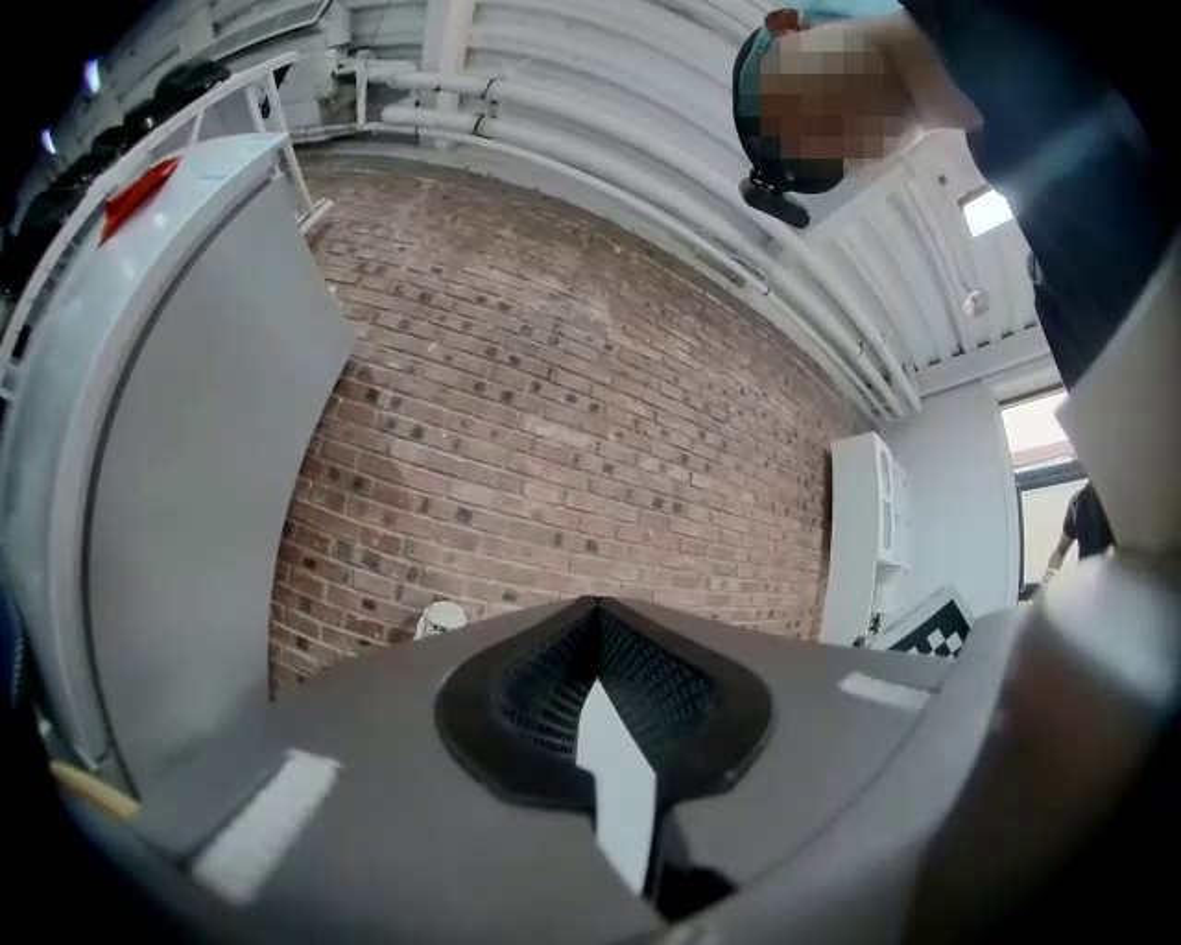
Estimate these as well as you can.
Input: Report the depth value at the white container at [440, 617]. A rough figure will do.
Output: 20 inches.
